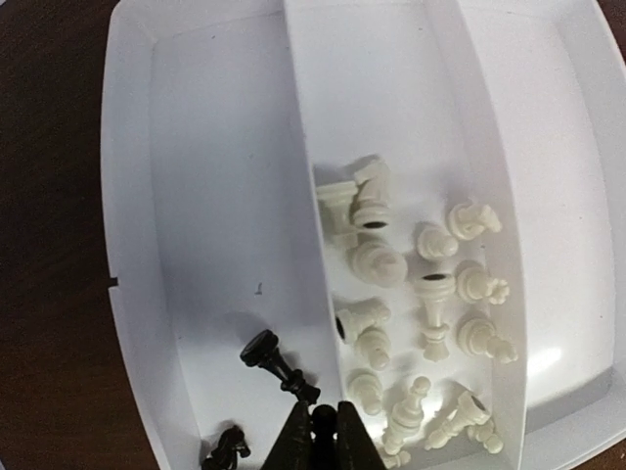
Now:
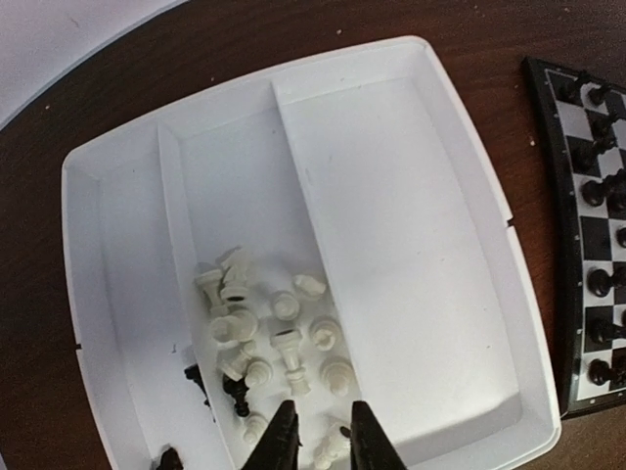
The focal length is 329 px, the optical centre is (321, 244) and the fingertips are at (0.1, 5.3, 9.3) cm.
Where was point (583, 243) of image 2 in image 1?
out of view
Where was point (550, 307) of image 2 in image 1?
out of view
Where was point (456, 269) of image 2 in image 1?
[589, 231]
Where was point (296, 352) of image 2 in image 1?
[443, 305]
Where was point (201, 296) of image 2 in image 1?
[322, 216]
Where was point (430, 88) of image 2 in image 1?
[584, 37]
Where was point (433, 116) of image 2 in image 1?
[577, 65]
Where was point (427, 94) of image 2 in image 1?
[576, 42]
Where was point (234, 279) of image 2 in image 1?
[378, 198]
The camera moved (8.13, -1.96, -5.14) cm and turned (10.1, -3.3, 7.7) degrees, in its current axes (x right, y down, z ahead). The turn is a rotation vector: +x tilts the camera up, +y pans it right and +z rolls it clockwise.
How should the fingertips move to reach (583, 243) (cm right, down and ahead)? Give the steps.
Same point in image 1: out of view, so can't triangulate
Estimated depth ~ 17.6 cm
Right of the camera ~ 17.9 cm
Down from the camera ~ -0.1 cm
From the fingertips = (right, down, depth) - fingertips = (17.9, -0.1, 17.6) - (0.1, 5.3, 9.3) = (17.8, -5.4, 8.3) cm
Would closing now pinch that exact spot? no
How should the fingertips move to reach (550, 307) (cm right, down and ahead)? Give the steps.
Same point in image 1: out of view, so can't triangulate
Estimated depth ~ 18.6 cm
Right of the camera ~ 15.7 cm
Down from the camera ~ 4.3 cm
From the fingertips = (right, down, depth) - fingertips = (15.7, 4.3, 18.6) - (0.1, 5.3, 9.3) = (15.6, -1.0, 9.3) cm
Would closing now pinch that exact spot? no
